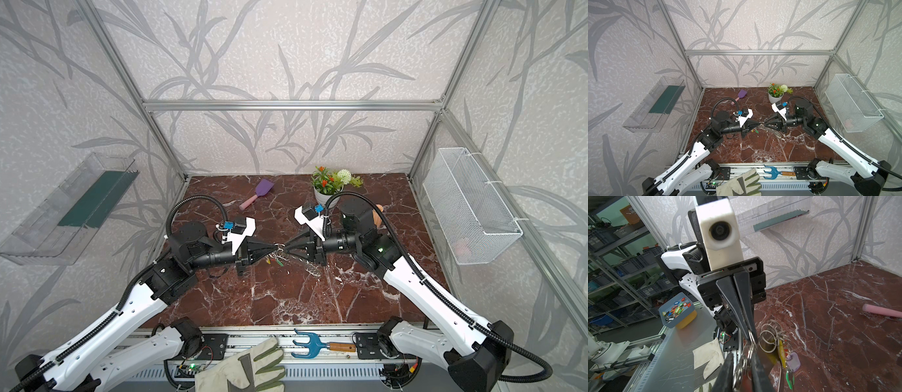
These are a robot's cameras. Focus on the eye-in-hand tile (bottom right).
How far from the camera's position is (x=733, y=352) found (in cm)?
47.1

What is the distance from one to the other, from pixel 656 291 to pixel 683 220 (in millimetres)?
2107

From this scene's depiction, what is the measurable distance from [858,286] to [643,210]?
1.05 m

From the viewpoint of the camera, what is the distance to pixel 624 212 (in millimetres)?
1499

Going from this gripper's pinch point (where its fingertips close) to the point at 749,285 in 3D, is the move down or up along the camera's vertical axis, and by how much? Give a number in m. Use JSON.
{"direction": "up", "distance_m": 0.061}

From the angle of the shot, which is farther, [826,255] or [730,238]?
[826,255]

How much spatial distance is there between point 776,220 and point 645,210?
62.8 cm

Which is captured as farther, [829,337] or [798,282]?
[798,282]

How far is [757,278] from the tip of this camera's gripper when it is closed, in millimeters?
111

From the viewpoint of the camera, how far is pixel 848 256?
67.6cm

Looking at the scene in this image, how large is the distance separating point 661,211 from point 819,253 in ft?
2.94

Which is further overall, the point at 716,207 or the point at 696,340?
the point at 696,340

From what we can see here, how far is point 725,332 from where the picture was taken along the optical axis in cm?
54.9

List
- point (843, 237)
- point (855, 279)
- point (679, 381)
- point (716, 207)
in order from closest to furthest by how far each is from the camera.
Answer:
point (716, 207), point (679, 381), point (855, 279), point (843, 237)

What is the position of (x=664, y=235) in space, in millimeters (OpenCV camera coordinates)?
(-419, -308, 607)

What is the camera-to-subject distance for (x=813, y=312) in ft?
1.58

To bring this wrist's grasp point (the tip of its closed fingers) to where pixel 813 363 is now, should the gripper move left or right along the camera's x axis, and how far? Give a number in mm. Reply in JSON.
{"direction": "right", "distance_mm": 233}

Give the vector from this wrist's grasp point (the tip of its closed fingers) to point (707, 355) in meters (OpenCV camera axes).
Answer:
(-0.148, 0.200, 0.396)

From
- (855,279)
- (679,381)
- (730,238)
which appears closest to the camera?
(730,238)

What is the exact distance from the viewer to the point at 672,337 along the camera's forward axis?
2.217 ft

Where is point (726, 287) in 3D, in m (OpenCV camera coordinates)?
(-0.019, -0.008, 0.138)

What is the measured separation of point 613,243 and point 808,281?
270.3 centimetres

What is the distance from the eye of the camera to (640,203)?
521 millimetres

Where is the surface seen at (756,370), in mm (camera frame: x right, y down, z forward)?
(10, 46, 70)

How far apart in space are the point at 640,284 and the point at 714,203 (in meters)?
3.25

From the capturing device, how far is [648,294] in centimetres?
221.3

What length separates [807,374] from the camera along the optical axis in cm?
33.9
